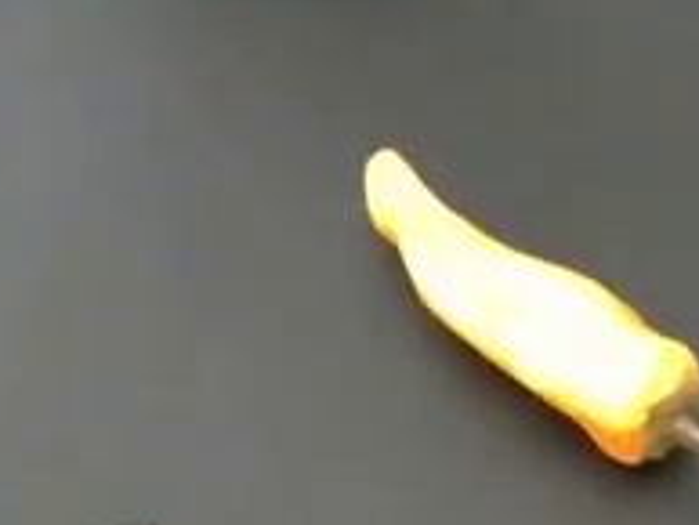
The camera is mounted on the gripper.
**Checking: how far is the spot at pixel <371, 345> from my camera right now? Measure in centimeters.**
35.4 cm

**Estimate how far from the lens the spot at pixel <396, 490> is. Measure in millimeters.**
325 mm

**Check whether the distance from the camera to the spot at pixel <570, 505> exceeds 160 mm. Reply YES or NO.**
YES

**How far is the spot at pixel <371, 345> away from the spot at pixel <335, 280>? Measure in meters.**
0.028 m

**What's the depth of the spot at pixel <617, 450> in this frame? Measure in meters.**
0.308 m

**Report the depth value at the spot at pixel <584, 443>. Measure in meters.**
0.326 m

